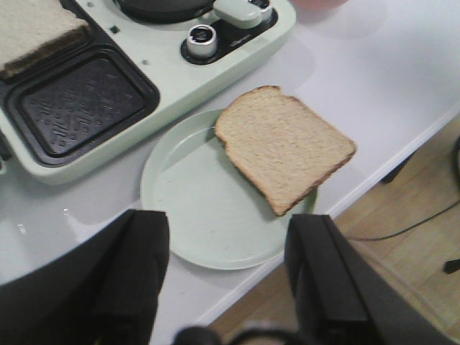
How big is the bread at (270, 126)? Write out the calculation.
True span ≈ 13.4 cm
Endpoints: (243, 94), (320, 184)
Span in pixels = sqrt((320 - 243)^2 + (184 - 94)^2) = 118 px
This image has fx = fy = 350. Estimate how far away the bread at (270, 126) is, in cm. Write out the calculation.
Distance from the camera = focal length * true span / span in pixels = 350 * 13.4 / 118 = 39.7 cm
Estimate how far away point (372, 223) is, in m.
1.191
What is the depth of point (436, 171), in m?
1.282
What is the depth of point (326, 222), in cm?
10.7
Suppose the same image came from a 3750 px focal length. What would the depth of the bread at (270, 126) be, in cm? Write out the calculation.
Distance from the camera = focal length * true span / span in pixels = 3750 * 13.4 / 118 = 425.8 cm
